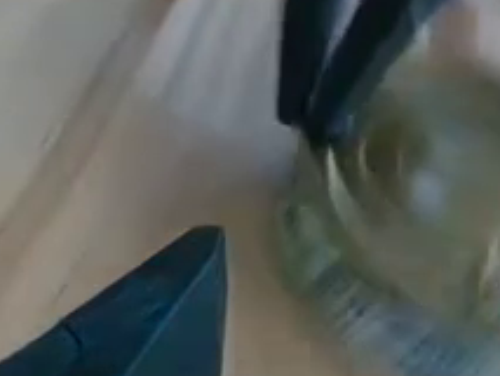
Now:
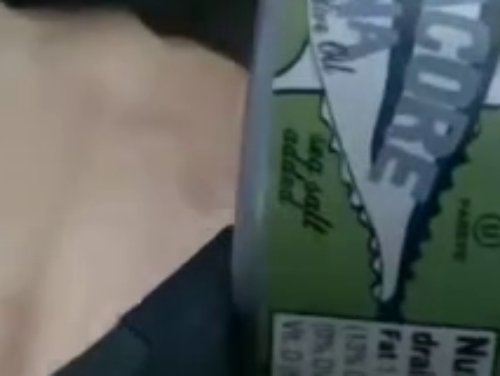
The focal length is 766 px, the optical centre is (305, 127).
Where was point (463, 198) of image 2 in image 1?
moved
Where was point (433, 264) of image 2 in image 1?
moved
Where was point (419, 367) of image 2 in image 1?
moved
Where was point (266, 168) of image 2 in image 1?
moved
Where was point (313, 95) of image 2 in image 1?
moved
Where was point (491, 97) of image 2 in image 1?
moved
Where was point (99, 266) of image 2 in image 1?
out of view
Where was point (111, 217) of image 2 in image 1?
out of view
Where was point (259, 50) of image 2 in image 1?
moved
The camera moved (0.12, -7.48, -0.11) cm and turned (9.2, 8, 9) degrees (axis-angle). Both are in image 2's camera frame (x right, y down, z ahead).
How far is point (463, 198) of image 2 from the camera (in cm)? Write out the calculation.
Match in image 1: it moved, so can't triangulate
Estimated depth: about 7.4 cm
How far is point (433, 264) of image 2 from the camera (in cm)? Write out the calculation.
Match in image 1: it moved, so can't triangulate
Estimated depth: about 7.4 cm
